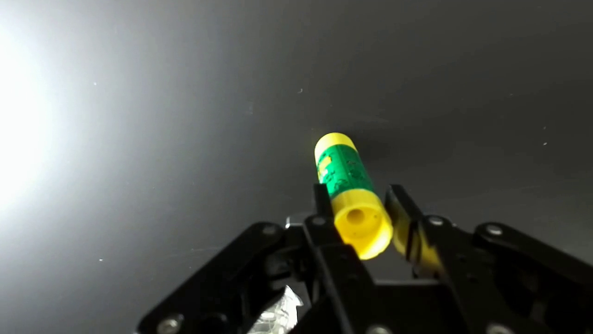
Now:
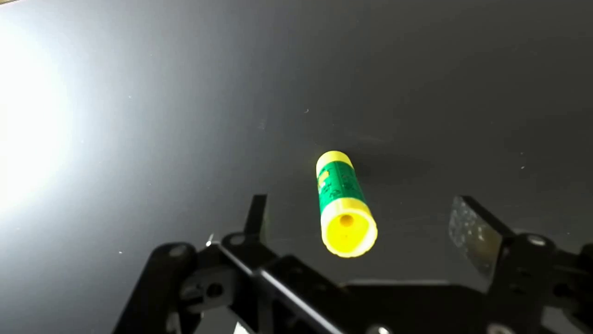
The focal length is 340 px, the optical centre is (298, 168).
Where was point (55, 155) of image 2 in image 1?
[19, 155]
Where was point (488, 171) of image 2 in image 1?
[506, 147]
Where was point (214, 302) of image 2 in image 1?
on the gripper
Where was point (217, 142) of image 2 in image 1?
[202, 131]
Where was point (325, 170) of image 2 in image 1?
[326, 156]
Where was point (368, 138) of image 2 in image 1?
[372, 116]
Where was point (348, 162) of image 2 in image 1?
[351, 145]
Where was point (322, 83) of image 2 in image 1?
[317, 56]
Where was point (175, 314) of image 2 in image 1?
on the gripper
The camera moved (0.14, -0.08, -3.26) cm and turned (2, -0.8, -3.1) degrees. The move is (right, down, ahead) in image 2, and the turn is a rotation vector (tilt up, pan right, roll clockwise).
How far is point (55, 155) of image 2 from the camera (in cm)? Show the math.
In image 1: (19, 155)
Lens distortion: small
Corrected for the turn = (19, 155) rotated by (-2, 0.8, 3.1) degrees = (28, 152)
Parallax in x = 28 - 55 = -27 px
Pixels from centre = 28 - 298 = -270 px
Depth = (focal length · move right - pixels from centre · move ahead) / parallax = (340 · 0.14 - (-270) · (-3.26)) / (-27) = (47.6 - 880.2) / (-27) = -832.6 / (-27) = 30.8 cm
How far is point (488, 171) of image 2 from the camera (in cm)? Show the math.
In image 1: (506, 147)
Lens distortion: small
Corrected for the turn = (506, 147) rotated by (-2, 0.8, 3.1) degrees = (513, 170)
Parallax in x = 513 - 488 = 25 px
Pixels from centre = 513 - 298 = 215 px
Depth = (focal length · move right - pixels from centre · move ahead) / parallax = (340 · 0.14 - 215 · (-3.26)) / 25 = (47.6 - (-700.9)) / 25 = 748.5 / 25 = 29.9 cm
